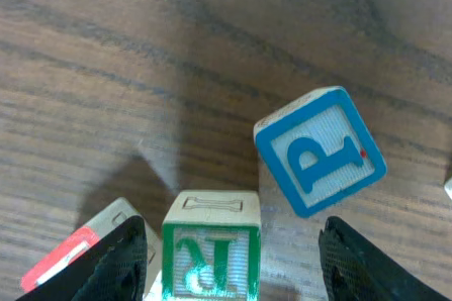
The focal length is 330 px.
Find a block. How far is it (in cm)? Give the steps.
Position in the image: (322, 158)
Edges: (272, 175), (364, 124)
Size in pixels = √((364 − 272)² + (175 − 124)²) = 105 px
Actual size ≈ 3.0 cm
Distance = focal length × actual size / size in pixels = 330 × 3.0 / 105 = 9.4 cm
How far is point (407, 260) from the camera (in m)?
0.13
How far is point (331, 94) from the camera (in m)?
0.09
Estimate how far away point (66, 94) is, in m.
0.13
